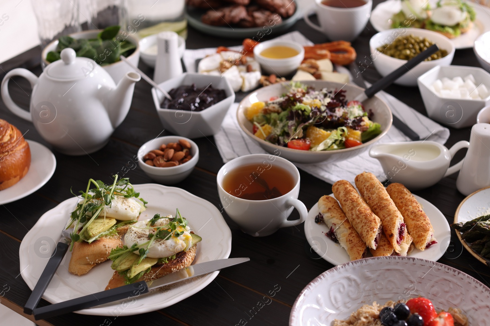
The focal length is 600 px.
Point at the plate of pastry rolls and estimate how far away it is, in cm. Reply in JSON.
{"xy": [375, 222], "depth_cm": 74.1}
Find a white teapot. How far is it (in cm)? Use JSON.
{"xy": [73, 103], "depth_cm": 88.5}
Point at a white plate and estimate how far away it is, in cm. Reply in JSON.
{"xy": [103, 271], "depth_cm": 73.2}
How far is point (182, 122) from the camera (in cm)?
95.1
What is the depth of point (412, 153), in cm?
88.5
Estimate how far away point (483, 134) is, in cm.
81.2
